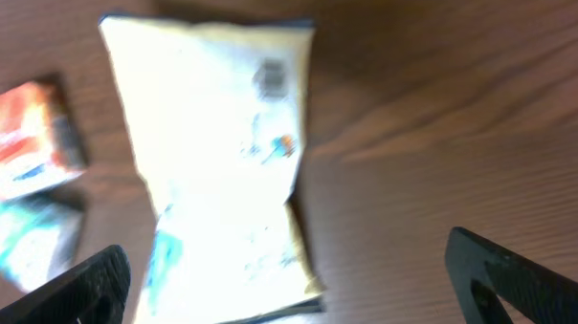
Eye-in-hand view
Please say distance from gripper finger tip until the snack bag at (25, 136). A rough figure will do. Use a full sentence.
Right now, the snack bag at (25, 136) is 23 cm from the gripper tips.
